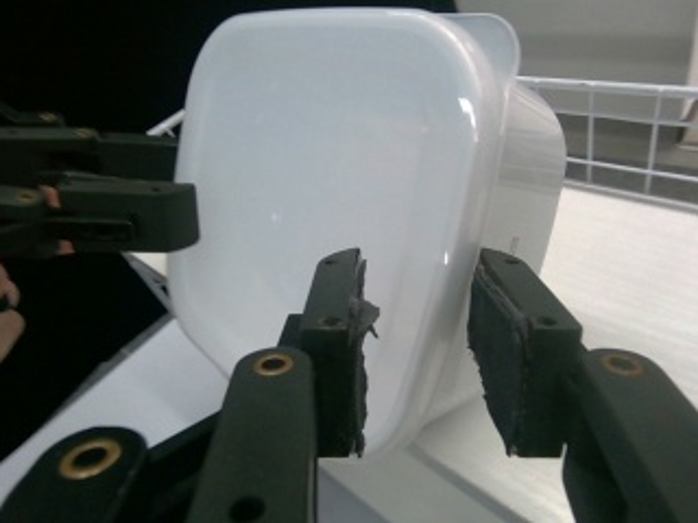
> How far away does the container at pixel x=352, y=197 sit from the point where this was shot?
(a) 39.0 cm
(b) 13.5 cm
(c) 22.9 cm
b
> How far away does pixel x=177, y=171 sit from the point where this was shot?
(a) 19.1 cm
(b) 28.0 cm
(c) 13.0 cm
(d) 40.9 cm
a
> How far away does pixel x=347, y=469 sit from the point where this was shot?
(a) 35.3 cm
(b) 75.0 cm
a
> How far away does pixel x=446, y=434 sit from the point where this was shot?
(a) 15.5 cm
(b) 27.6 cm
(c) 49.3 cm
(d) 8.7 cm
a
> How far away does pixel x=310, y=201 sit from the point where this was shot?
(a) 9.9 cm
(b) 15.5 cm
b
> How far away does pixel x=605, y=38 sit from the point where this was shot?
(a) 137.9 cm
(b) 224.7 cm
a
